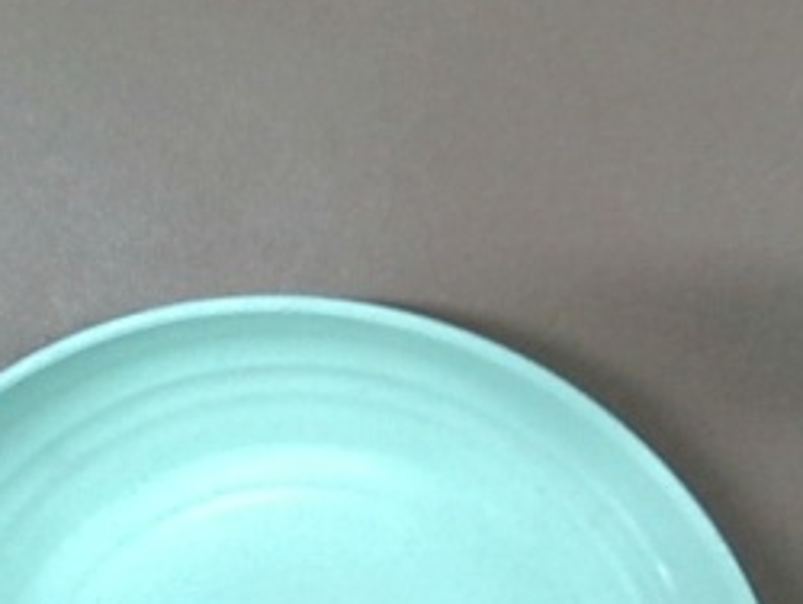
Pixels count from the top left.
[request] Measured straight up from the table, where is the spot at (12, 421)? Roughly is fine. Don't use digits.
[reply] two centimetres
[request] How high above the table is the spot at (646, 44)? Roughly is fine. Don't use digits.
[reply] zero centimetres
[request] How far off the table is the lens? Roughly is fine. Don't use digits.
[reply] twenty-six centimetres
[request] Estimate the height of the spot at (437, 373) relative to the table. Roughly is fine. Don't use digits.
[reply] two centimetres
